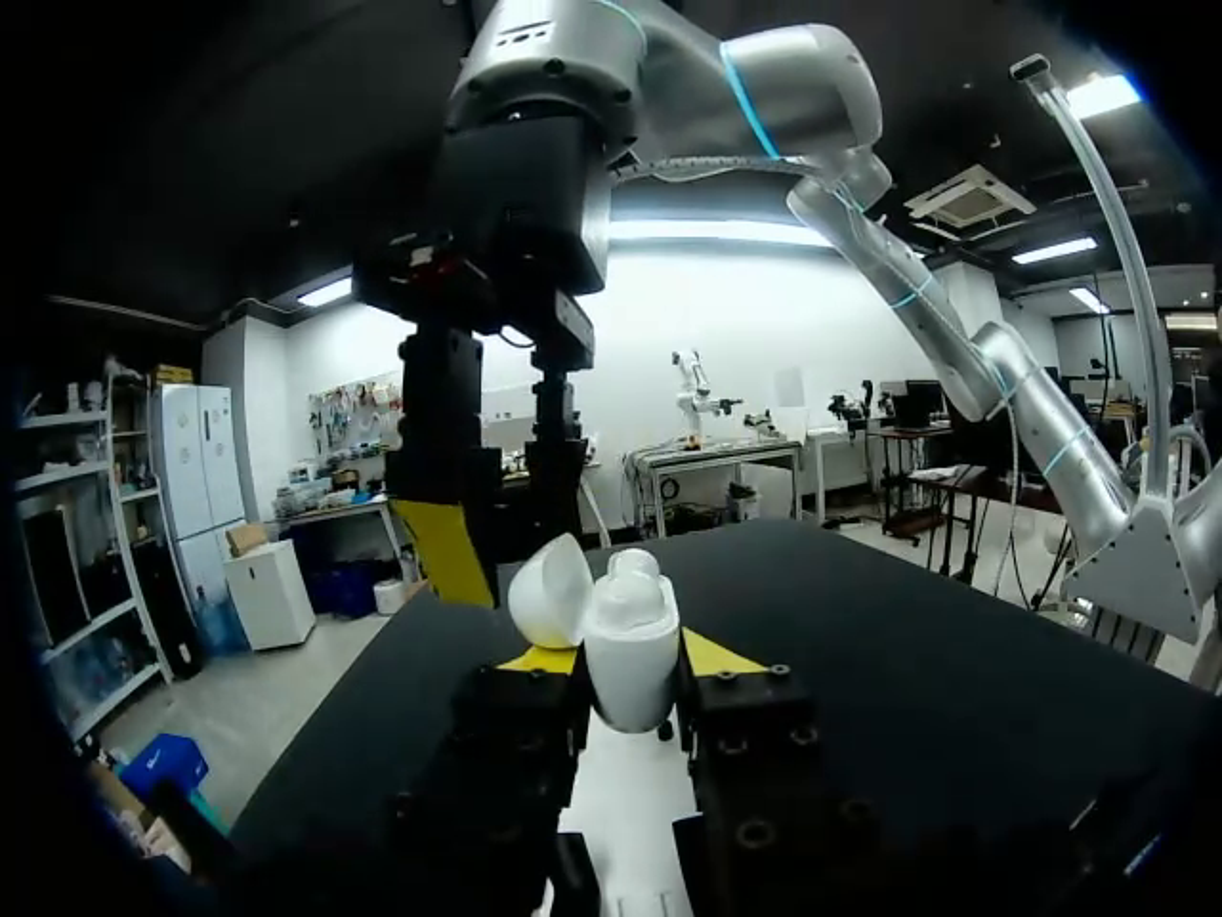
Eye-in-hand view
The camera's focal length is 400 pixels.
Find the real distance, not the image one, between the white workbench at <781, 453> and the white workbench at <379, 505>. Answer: 105.0 inches
